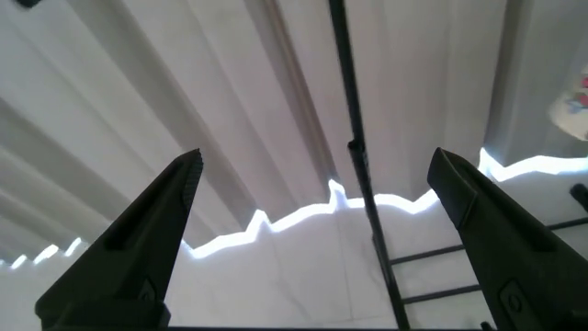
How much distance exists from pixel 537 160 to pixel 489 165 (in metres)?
0.161

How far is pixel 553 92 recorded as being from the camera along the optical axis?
888mm

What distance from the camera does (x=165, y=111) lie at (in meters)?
0.865

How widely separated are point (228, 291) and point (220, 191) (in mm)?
394

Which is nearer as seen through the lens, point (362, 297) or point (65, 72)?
point (65, 72)

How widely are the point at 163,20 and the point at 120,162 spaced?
19.85 inches

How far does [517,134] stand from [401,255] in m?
0.565

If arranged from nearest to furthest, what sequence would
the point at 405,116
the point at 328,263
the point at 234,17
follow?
the point at 234,17 < the point at 405,116 < the point at 328,263

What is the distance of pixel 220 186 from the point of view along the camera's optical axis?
110.2 cm

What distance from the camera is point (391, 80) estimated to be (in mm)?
832

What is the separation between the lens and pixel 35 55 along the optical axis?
0.719 metres

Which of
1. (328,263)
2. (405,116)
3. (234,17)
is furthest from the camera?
(328,263)

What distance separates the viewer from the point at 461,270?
0.976m

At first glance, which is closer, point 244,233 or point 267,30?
point 267,30

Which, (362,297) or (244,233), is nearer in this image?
(362,297)

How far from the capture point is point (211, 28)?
720mm

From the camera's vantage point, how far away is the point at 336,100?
90.7 centimetres

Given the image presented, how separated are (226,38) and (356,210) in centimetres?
80.4

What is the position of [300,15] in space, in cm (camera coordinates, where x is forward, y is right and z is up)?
(73.3, 2.2, 37.3)

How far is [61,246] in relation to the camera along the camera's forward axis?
5.036 feet

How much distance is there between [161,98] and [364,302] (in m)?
0.900

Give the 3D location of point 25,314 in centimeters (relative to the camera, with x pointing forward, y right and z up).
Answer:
(137.7, -123.7, -68.8)

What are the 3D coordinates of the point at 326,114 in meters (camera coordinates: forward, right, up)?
(0.952, 0.110, 0.166)
